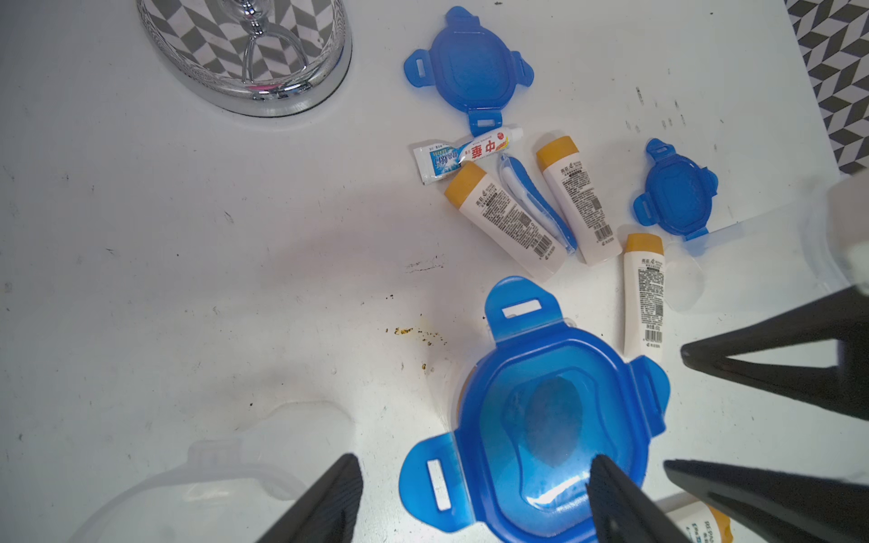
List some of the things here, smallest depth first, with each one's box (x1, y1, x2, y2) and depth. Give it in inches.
- blue plastic lid: [399, 277, 670, 542], 5.2 in
- clear plastic container: [69, 402, 354, 543], 8.5 in
- round chrome mirror stand: [137, 0, 352, 117], 9.8 in
- white bottle with yellow cap: [445, 163, 567, 281], 10.5 in
- toothpaste tube: [414, 125, 523, 185], 10.7 in
- toothpaste tube: [499, 152, 578, 255], 11.3 in
- white bottle with yellow cap: [537, 136, 622, 266], 11.5 in
- blue plastic lid: [404, 6, 534, 136], 11.5 in
- white bottle with yellow cap: [624, 233, 664, 363], 11.8 in
- blue plastic lid: [633, 138, 718, 240], 13.2 in

